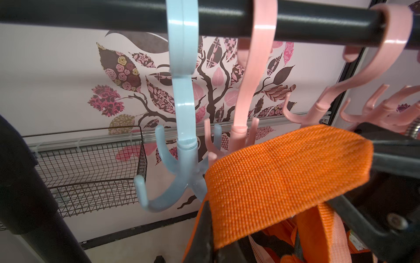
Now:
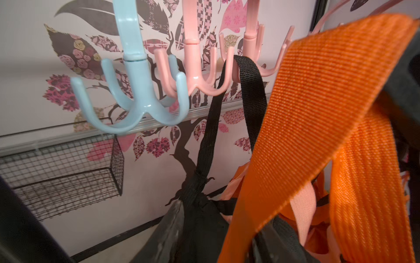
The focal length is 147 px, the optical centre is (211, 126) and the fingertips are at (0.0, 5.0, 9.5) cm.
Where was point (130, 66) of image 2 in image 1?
[183, 152]
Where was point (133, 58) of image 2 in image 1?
[186, 147]
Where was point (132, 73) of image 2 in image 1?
[182, 156]
